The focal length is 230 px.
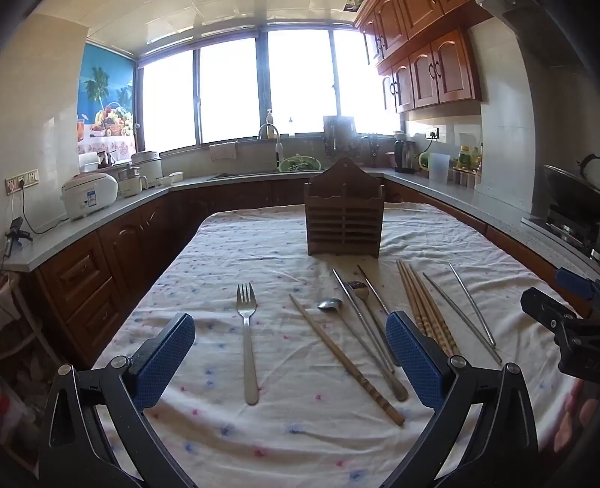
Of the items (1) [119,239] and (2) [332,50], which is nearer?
(1) [119,239]

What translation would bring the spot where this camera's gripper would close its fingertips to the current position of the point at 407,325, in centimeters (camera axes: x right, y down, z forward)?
(5.4, 0.1, -4.1)

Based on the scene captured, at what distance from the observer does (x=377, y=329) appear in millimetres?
255

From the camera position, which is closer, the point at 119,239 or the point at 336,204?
the point at 336,204

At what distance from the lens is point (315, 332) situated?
10.32 inches

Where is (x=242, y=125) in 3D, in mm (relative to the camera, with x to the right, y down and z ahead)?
(-424, -1121, 1918)

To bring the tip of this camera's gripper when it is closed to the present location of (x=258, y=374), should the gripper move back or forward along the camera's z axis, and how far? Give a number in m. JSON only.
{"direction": "forward", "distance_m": 0.078}

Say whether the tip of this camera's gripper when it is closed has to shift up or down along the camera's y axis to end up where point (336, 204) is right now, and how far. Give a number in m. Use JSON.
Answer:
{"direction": "up", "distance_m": 0.111}

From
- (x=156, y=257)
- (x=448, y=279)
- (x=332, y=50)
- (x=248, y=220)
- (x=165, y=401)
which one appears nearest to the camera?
(x=165, y=401)

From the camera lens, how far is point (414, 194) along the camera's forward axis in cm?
97.9

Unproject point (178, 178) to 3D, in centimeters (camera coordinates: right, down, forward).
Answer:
(-87.9, -54.3, 165.4)

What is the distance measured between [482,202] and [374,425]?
2.910 feet

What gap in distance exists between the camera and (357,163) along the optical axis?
170.3 centimetres

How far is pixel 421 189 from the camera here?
90.2cm

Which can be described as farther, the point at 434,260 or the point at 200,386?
the point at 434,260

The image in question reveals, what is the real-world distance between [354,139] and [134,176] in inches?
64.13

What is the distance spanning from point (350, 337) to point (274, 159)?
1790 mm

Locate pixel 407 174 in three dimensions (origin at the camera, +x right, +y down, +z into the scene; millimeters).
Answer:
(767, -465, 1307)

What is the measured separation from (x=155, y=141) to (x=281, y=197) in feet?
5.284

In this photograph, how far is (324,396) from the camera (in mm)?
181

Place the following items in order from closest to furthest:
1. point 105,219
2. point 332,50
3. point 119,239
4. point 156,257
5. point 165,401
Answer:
point 165,401 → point 105,219 → point 119,239 → point 156,257 → point 332,50

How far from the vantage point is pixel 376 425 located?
0.469 ft

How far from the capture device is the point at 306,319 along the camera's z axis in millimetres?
287

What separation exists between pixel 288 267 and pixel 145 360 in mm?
352

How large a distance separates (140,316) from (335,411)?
296mm

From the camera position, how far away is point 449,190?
0.796 meters

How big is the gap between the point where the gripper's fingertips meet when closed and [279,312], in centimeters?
17.9
